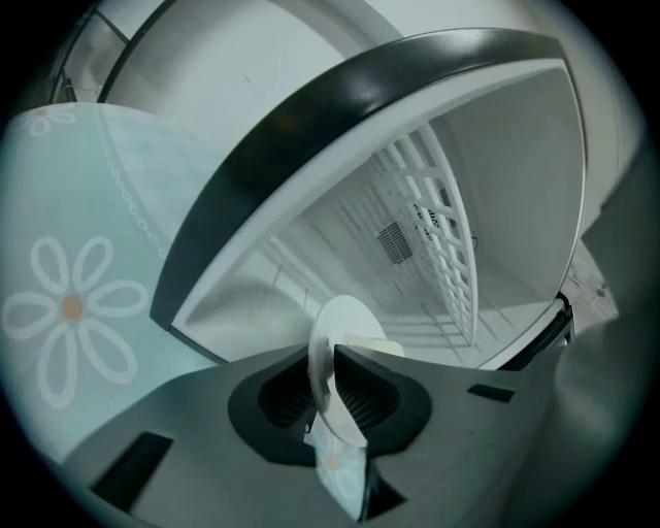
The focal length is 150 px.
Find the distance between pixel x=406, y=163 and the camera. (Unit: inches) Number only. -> 4.4
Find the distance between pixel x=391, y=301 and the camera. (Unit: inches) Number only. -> 14.3
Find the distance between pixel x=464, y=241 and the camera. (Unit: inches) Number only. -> 3.9
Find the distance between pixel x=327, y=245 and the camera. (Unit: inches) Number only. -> 11.1
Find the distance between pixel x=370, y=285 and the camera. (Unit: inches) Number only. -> 13.1
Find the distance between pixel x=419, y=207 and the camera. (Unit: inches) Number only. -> 5.6
